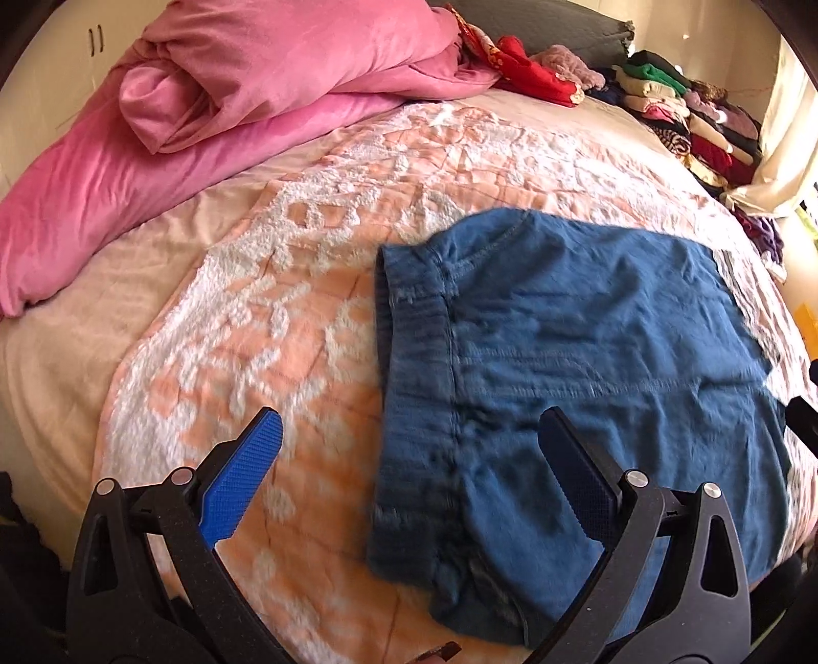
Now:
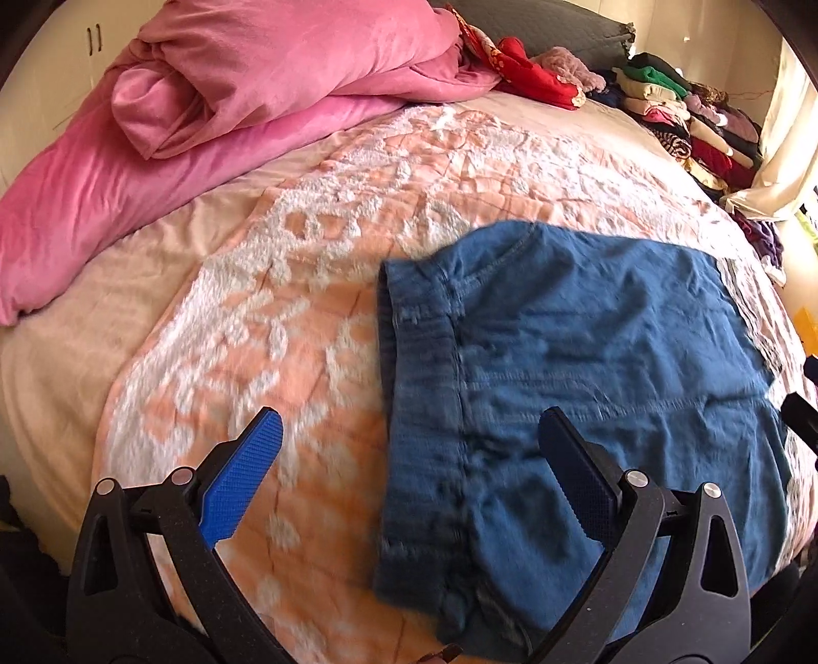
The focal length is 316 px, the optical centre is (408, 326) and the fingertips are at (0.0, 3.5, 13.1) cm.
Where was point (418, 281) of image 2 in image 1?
[413, 264]
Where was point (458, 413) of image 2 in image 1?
[451, 385]
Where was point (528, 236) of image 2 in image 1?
[520, 222]
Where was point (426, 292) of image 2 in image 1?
[421, 274]
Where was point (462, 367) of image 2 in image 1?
[455, 342]
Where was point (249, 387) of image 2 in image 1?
[251, 364]
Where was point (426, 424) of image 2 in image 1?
[419, 394]
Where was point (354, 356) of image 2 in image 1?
[352, 335]
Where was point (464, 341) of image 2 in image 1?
[457, 319]
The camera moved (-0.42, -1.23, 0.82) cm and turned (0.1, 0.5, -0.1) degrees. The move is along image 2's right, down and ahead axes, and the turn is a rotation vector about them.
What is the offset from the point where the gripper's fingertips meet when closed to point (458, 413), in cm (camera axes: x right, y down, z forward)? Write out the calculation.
Same point in image 1: (451, 385)
Lens distortion: too large to triangulate
Depth ≈ 14.8 cm
Right of the camera ≈ 2.5 cm
Down from the camera ≈ 4.3 cm
Offset = (right, down, depth) - fingertips = (2.5, 4.3, 14.8) - (0.0, 3.5, 13.1) = (2.5, 0.8, 1.7) cm
Between the fingers? maybe
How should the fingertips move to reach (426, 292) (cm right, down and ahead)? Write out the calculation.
Same point in image 1: (421, 274)
Lens distortion: small
Without the rotation = (421, 274) rotated by (-0.1, -0.5, 0.1) degrees = (418, 275)
Parallax in y = 275 - 292 = -17 px
Pixels from centre = 275 - 326 = -51 px
Depth = (focal length · move down - pixels from centre · move ahead) / parallax = (316 · (-1.23) - (-51) · 0.82) / (-17) = (-388.68 - (-41.82)) / (-17) = -346.86 / (-17) = 20.4 cm
Right of the camera = (x - centre x) · depth / focal length = (426 - 408) · 20.4 / 316 = 1.2 cm
Down from the camera = (y - centre y) · depth / focal length = (292 - 326) · 20.4 / 316 = -2.2 cm
Offset = (right, down, depth) - fingertips = (1.2, -2.2, 20.4) - (0.0, 3.5, 13.1) = (1.2, -5.7, 7.3) cm
Between the fingers? no
